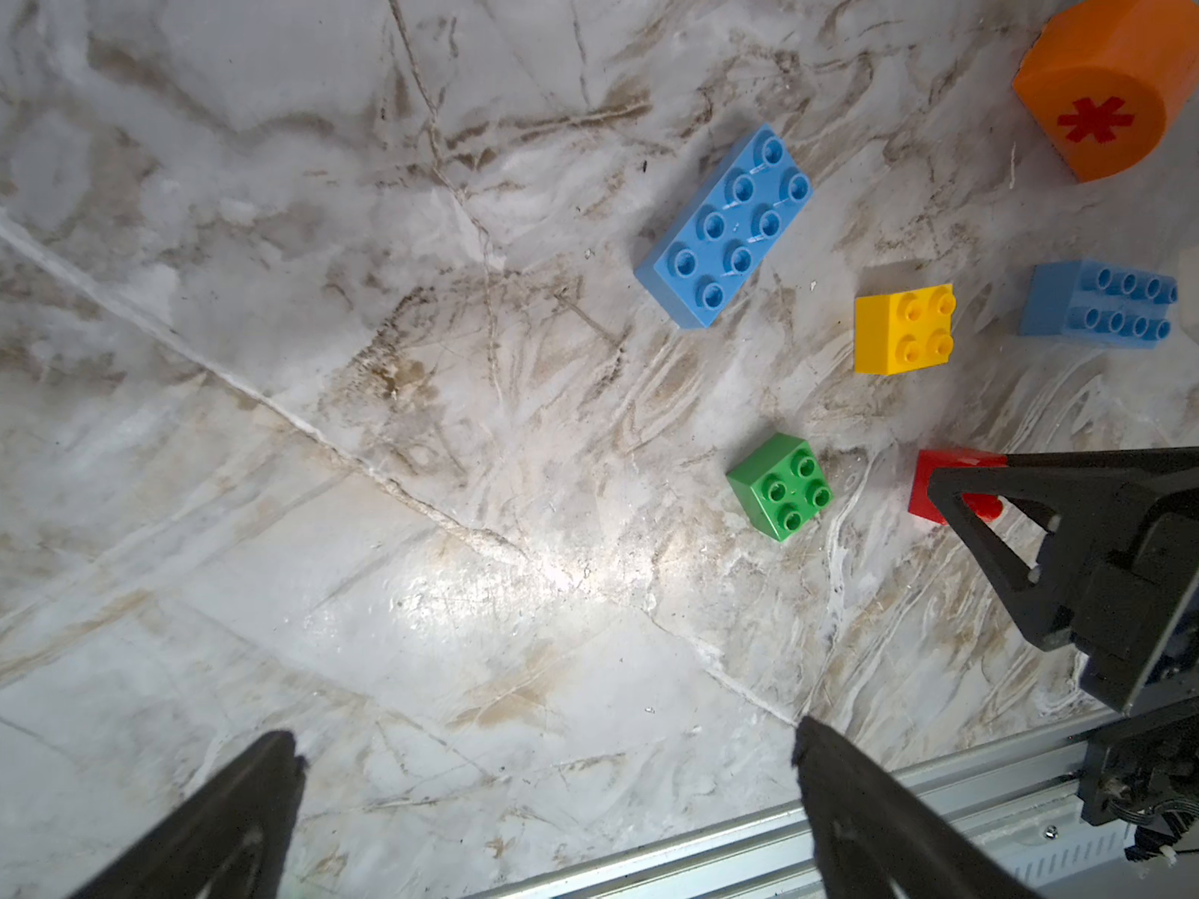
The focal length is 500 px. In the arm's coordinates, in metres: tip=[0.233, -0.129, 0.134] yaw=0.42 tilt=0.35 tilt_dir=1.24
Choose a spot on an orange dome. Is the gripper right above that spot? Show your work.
Orange dome: pixel (1113, 85)
Going straight down, the gripper lands at: (475, 530)
Error right in the image ≈ 0.254 m
Error up in the image ≈ 0.164 m
Image right, in the arm's axes = (cos(yaw), sin(yaw)) = (cos(0.42), sin(0.42)) = (0.913, 0.408)
Image up, in the arm's axes = (-sin(yaw), cos(yaw)) = (-0.408, 0.913)
Move = error right · image right + error up · image up = 0.254 · (0.913, 0.408) + 0.164 · (-0.408, 0.913) = (0.165, 0.253) m
New position = tip + move = (0.233, -0.129) + (0.165, 0.253) = (0.398, 0.124) m
Distance to move = √(0.165² + 0.253²) = 0.302 m
Lined up (within 0.02 m)? 0.302 ≥ 0.02, so no
